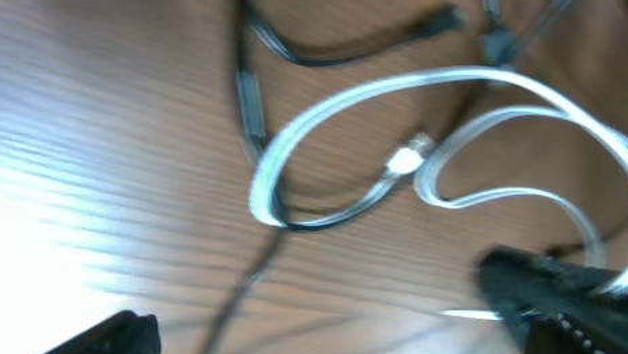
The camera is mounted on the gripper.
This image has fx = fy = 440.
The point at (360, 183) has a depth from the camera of 247 mm.
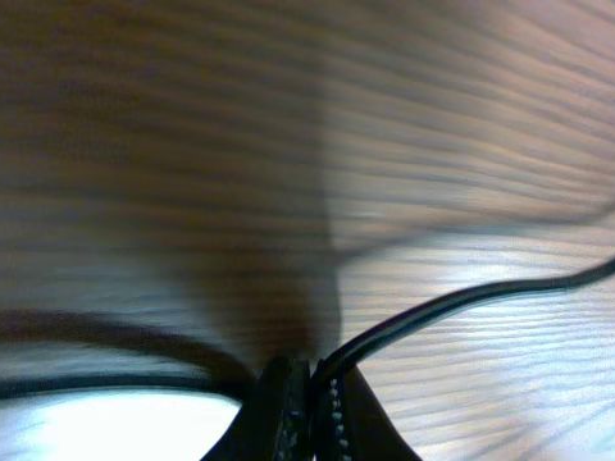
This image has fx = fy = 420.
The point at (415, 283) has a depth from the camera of 99 mm.
